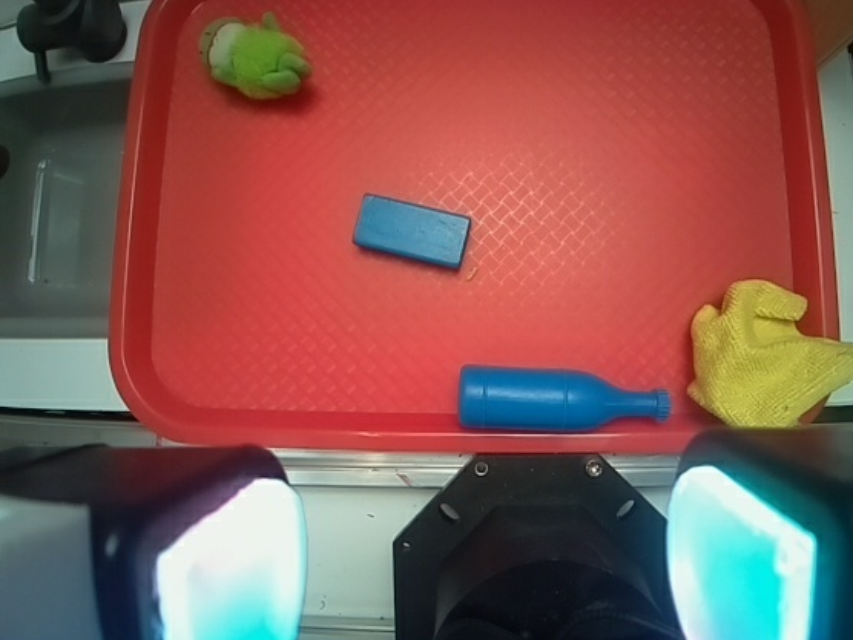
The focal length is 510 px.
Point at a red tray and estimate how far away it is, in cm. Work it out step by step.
Location: (614, 105)
Endpoints: (120, 197), (827, 197)
Size in the image = 827 - 120 = 707 px
True size ~ 45.2 cm
Distance from the camera = focal length * true size / size in the image = 510 * 45.2 / 707 = 32.6 cm
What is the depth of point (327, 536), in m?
0.316
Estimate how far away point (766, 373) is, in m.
0.283
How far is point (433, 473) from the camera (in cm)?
31.6
